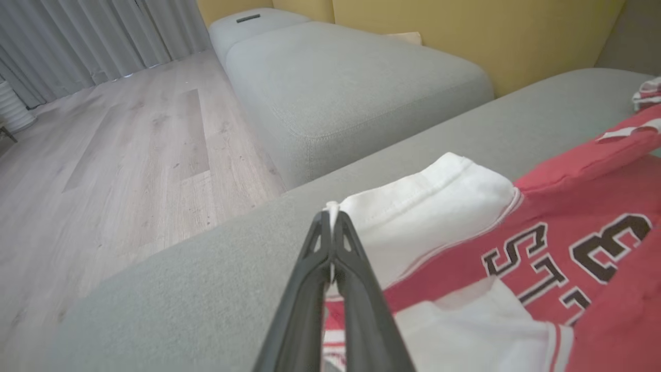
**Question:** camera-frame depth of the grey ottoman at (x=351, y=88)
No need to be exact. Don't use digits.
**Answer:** fifty-nine centimetres

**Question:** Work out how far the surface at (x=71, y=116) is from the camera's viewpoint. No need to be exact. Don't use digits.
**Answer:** two hundred one centimetres

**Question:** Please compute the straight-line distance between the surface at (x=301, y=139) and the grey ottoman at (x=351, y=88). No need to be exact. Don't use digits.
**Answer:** eighteen centimetres

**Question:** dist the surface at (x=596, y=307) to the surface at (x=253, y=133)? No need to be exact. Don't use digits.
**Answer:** one hundred thirty-one centimetres

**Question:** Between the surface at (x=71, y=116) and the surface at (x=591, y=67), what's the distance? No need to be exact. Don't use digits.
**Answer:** three hundred twenty centimetres

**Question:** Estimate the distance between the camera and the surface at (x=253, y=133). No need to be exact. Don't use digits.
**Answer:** one hundred twenty-seven centimetres

